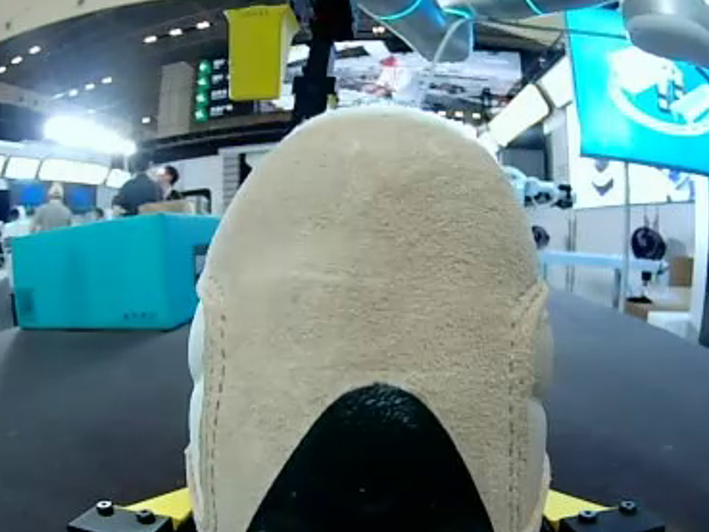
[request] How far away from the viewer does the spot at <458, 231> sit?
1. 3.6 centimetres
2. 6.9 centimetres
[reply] 2. 6.9 centimetres
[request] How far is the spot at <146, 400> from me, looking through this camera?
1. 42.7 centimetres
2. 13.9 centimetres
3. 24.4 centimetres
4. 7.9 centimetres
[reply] 3. 24.4 centimetres
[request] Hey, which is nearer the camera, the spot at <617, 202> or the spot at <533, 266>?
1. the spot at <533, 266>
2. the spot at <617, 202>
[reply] 1. the spot at <533, 266>
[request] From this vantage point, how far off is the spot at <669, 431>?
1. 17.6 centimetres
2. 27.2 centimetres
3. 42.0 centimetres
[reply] 1. 17.6 centimetres
